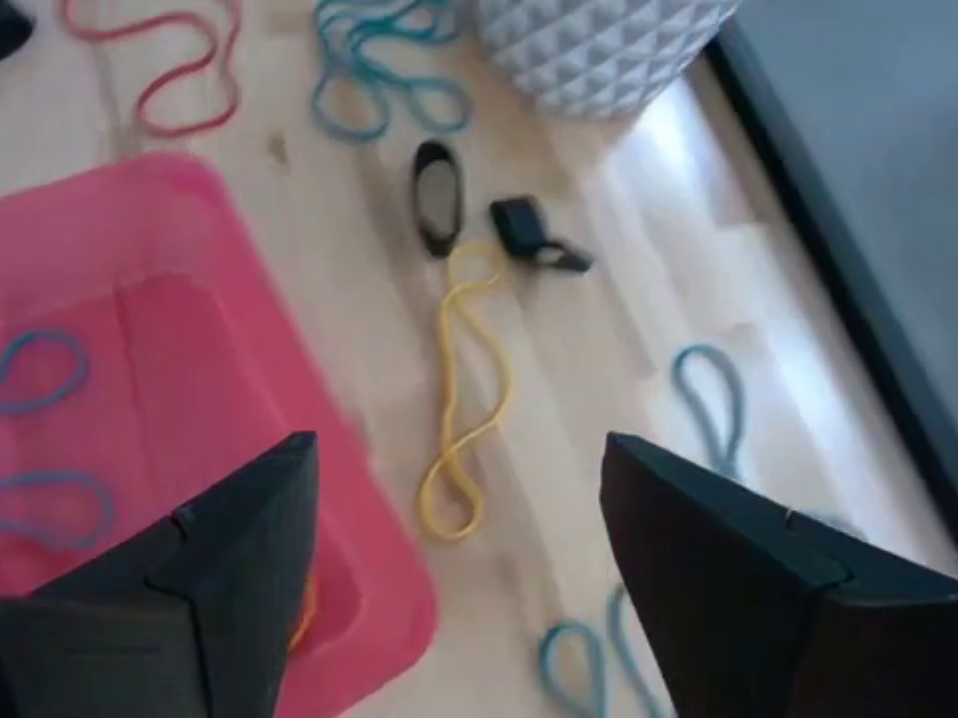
### How far ahead, along the approach direction, is the white plant pot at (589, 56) from the gripper fingers? Roughly is fine.
Roughly 0.26 metres

### What's the along-axis gap between the gripper tips and the pink bin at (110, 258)? Roughly is fine.
Roughly 0.17 metres

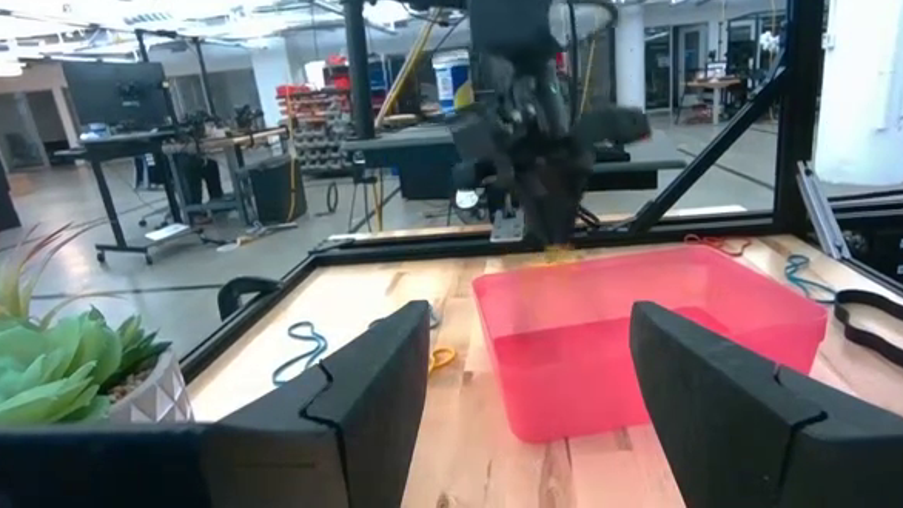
### How far ahead, along the approach direction, is the pink bin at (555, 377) from the gripper fingers? Roughly is fine.
Roughly 0.17 metres

